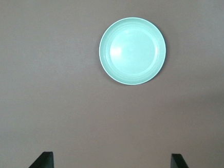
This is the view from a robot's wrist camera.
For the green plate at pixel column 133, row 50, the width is 0.202 metres.
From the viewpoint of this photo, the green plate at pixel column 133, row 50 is 0.615 metres away.
